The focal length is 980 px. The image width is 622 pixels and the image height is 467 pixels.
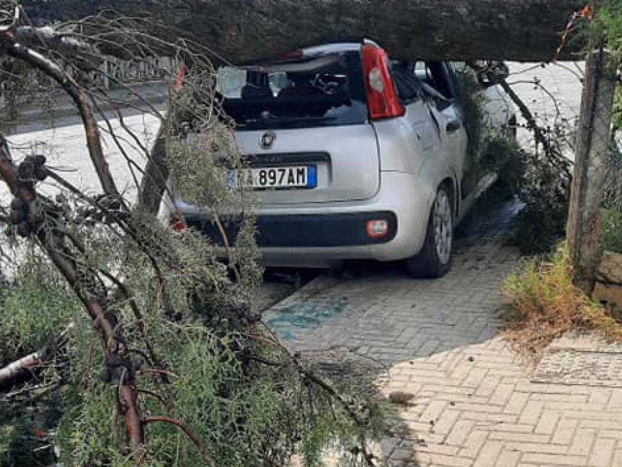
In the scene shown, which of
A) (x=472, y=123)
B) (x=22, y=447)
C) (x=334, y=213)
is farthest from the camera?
(x=472, y=123)

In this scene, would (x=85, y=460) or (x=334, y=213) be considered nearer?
(x=85, y=460)

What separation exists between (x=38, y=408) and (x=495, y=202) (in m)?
5.62

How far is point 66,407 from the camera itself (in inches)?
117

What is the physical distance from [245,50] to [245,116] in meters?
0.52

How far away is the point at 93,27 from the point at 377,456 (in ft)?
6.83

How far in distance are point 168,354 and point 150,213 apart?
454 mm

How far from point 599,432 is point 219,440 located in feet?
7.82

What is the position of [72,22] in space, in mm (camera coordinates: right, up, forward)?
(-767, 679, 3164)

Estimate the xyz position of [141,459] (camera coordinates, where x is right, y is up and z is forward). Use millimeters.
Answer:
(-401, -534, 2325)

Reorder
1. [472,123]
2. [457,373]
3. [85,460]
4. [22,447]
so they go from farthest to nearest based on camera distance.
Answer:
[472,123]
[457,373]
[22,447]
[85,460]

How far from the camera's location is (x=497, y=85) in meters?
9.00

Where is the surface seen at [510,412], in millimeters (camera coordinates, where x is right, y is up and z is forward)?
(974, -873, 4796)

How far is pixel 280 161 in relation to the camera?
6.61 m

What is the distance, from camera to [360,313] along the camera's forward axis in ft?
21.4

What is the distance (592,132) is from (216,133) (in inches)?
140

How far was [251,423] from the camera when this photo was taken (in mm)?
2841

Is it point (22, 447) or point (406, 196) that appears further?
point (406, 196)

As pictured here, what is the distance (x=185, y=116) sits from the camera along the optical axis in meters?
3.21

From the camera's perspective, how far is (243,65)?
699 cm

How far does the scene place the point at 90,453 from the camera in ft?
8.42

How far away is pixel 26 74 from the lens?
133 inches
